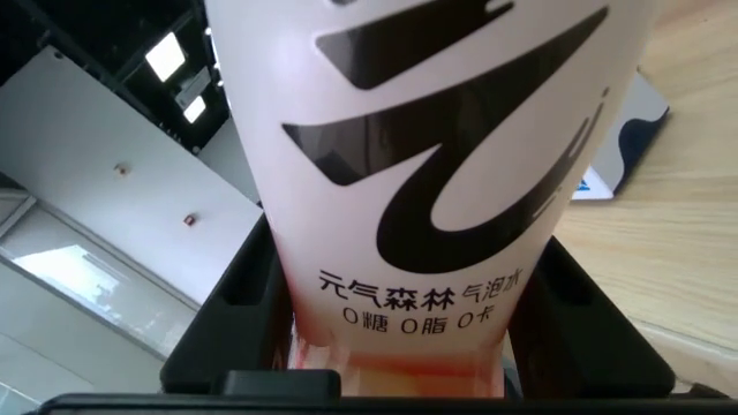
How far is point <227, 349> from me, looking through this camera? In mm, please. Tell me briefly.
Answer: Estimated at 70 mm.
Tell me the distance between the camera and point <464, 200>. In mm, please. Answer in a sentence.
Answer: Point <464, 200> sits about 59 mm away.
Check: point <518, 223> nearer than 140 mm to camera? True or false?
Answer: True.
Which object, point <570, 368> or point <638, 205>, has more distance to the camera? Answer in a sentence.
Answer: My answer is point <638, 205>.
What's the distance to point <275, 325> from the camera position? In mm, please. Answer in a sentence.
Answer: I'd say 79 mm.
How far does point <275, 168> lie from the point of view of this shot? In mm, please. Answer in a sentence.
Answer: Point <275, 168> sits about 63 mm away.
